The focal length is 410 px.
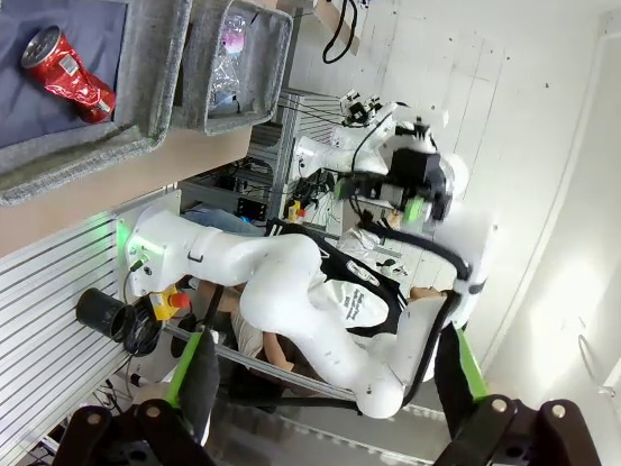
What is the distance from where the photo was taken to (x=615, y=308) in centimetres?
184.4

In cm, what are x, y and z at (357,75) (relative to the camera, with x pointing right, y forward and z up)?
(40.9, 331.2, 134.8)

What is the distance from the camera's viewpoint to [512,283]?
132.91 inches

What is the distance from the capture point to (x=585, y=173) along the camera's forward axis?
2.749m

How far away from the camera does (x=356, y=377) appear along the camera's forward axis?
0.750m

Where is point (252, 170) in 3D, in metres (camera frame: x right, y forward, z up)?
(-0.302, 2.087, 0.327)

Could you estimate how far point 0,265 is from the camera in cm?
48.9

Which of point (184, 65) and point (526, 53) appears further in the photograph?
point (526, 53)

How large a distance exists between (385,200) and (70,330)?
0.653 m

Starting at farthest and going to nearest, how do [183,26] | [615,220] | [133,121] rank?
[615,220]
[133,121]
[183,26]

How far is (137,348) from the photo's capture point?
94.5 cm

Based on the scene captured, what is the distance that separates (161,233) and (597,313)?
2.453 m

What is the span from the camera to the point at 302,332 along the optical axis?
74.3cm

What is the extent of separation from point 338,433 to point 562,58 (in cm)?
373.4

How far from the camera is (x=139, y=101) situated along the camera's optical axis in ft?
1.636

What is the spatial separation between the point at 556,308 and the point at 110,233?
9.738 feet

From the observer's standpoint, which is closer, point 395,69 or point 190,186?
point 190,186

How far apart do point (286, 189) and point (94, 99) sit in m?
1.506

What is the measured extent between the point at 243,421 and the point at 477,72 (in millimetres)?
3510

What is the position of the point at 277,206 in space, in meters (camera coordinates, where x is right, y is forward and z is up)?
(-0.149, 1.866, 0.124)

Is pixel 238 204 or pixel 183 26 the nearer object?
pixel 183 26

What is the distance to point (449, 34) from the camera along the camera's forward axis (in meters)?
3.068

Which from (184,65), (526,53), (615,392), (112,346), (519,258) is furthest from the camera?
(519,258)
